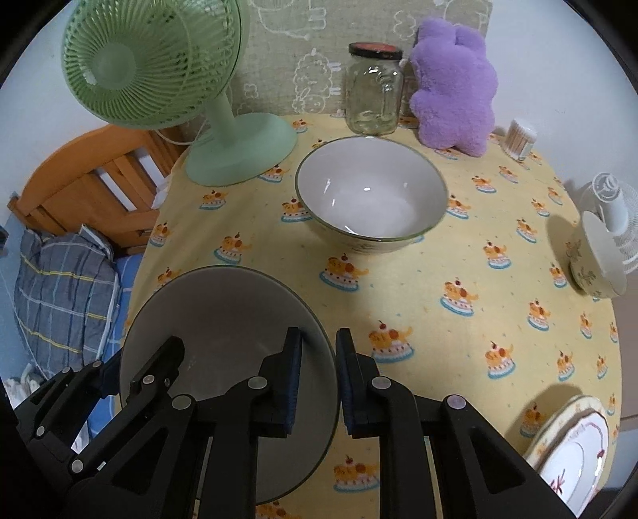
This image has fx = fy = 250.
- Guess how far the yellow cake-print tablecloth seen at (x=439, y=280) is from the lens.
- 21.5 centimeters
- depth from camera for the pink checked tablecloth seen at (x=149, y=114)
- pink checked tablecloth not found
